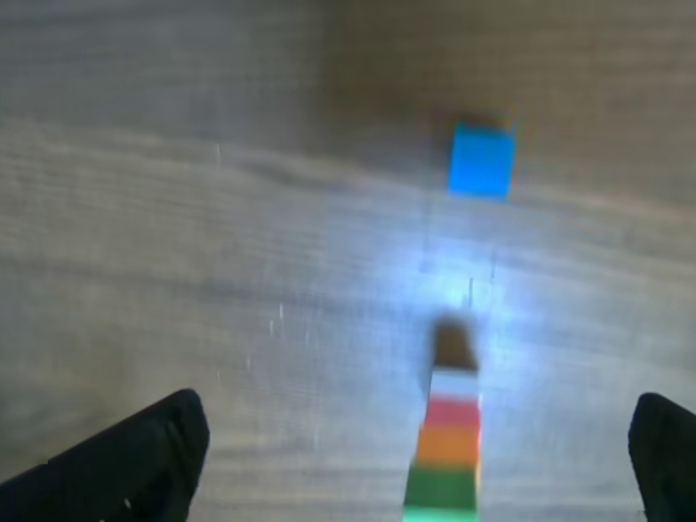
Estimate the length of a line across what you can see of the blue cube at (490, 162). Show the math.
Real size ≈ 2.7 cm
Endpoints: (450, 157), (512, 165)
Size in the image = √((512 - 450)² + (165 - 157)²) = 63 px
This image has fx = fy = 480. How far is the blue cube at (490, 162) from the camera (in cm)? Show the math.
Depth = focal length · real size / size in the image = 480 · 2.7 / 63 = 20.6 cm
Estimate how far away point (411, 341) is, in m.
0.254
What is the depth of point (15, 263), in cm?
26.2
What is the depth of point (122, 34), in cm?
22.9
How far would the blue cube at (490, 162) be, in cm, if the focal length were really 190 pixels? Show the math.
Depth = focal length · real size / size in the image = 190 · 2.7 / 63 = 8.1 cm
